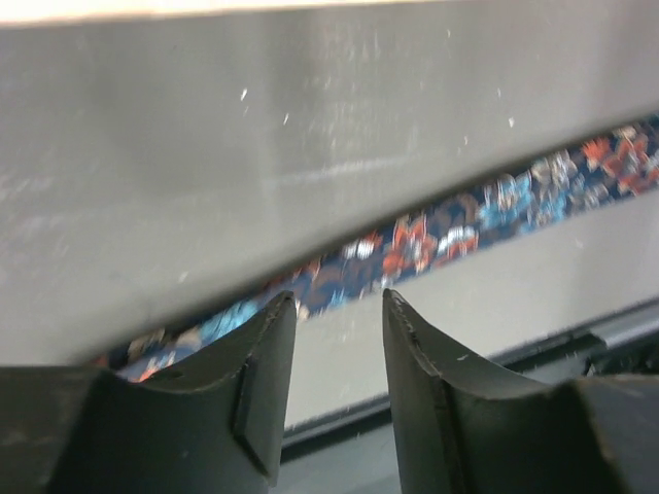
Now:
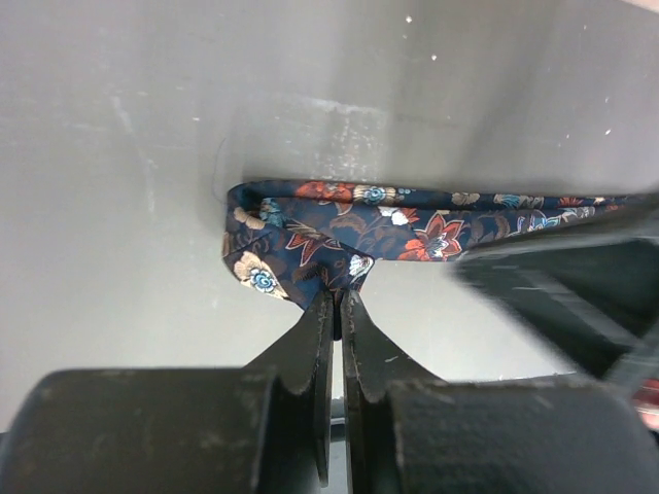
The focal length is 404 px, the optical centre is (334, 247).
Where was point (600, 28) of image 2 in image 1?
[468, 27]
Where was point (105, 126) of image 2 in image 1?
out of view
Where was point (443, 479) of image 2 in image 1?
on the gripper
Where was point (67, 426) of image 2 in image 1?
on the gripper
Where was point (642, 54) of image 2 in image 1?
[525, 36]
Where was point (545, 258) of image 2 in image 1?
moved
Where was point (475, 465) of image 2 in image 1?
on the gripper
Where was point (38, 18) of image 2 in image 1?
out of view
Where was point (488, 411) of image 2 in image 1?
on the gripper
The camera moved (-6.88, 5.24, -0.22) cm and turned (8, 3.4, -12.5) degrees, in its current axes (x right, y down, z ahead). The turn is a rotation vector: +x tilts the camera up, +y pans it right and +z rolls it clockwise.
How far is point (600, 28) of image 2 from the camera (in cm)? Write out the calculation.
Match in image 1: (468, 27)
Lens distortion: small
Corrected for the turn = (468, 27) rotated by (-8, -3.4, 12.5) degrees = (470, 127)
Shift in x = 470 - 600 = -130 px
Pixels from centre = 470 - 334 = 136 px
Depth = (focal length * move right - pixels from centre * move ahead) / shift = (404 * (-6.88) - 136 * (-0.22)) / (-130) = (-2779.52 - (-29.92)) / (-130) = -2749.6 / (-130) = 21.2 cm
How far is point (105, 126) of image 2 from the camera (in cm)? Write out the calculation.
Match in image 1: out of view, so can't triangulate
Depth by eye ≈ 16.1 cm
